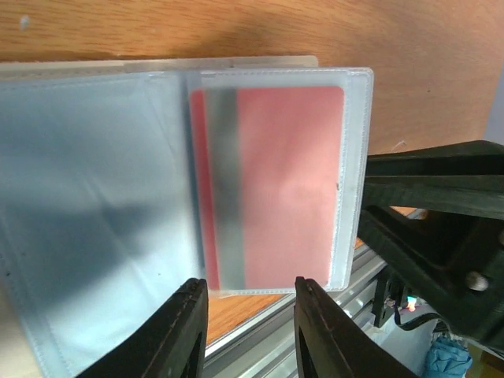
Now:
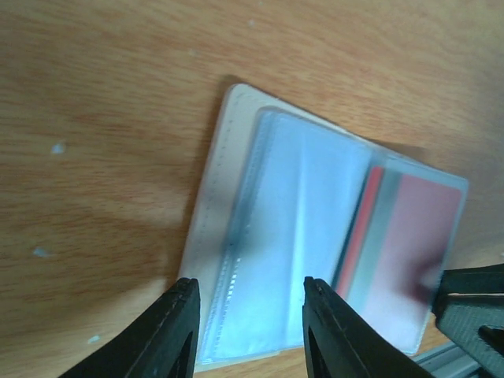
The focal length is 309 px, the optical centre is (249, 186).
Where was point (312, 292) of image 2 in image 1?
on the gripper
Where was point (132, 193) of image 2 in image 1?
out of view
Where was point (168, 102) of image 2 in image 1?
out of view
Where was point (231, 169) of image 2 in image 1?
out of view
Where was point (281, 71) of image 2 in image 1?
out of view
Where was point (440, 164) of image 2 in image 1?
[270, 55]
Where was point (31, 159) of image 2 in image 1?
out of view
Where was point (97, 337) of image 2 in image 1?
out of view
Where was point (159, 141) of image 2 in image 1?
out of view
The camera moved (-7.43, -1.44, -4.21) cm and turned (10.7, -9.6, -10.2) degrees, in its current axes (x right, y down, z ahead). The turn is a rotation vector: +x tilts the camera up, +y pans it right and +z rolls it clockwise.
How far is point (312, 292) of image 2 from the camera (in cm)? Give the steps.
Same point in image 1: it moves with the camera, so can't triangulate
Depth ≈ 8.8 cm
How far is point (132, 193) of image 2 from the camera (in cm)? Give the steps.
Same point in image 1: out of view, so can't triangulate
Depth ≈ 9.4 cm
